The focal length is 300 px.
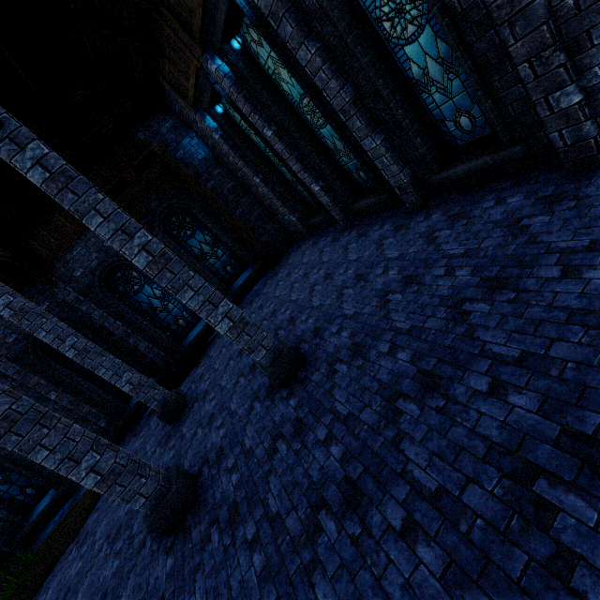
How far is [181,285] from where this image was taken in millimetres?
4816

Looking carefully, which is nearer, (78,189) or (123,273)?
(78,189)

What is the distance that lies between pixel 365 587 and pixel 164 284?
4.39 meters

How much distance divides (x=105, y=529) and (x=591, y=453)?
9411 mm

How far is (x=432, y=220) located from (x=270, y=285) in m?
6.70

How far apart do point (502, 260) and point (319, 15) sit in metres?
4.90

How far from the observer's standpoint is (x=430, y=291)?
4.51m

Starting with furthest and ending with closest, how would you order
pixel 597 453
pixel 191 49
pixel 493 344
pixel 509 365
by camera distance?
pixel 191 49 → pixel 493 344 → pixel 509 365 → pixel 597 453

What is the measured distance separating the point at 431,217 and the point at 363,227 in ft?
8.58

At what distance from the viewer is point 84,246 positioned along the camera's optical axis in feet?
35.0

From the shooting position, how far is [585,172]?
3.91 m

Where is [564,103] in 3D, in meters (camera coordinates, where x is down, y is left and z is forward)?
(-2.34, -3.16, 3.58)

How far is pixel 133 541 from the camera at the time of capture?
19.0 ft

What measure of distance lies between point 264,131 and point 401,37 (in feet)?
14.6

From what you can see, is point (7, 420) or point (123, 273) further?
point (123, 273)

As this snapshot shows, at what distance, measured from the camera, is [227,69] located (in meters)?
7.54

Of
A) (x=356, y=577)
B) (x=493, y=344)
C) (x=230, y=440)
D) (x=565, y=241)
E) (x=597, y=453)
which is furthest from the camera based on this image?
(x=230, y=440)

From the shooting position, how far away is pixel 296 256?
11.5 meters

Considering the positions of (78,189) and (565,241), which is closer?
(565,241)

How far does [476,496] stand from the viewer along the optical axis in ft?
7.91

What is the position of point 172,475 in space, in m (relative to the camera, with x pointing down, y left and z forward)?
(3.11, 2.24, 5.30)

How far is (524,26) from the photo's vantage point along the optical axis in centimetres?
328

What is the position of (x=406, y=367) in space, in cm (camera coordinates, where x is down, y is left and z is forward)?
(86, -137, 385)
